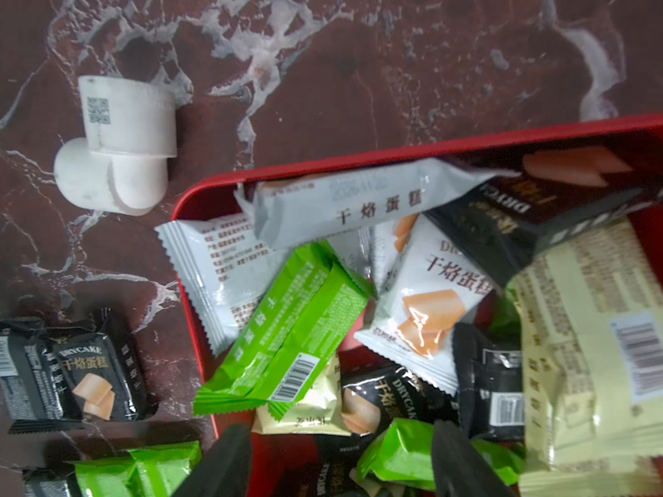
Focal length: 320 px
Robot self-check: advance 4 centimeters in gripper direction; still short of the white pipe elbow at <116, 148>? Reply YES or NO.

YES.

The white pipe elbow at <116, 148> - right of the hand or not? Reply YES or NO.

NO.

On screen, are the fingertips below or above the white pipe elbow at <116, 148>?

Below.

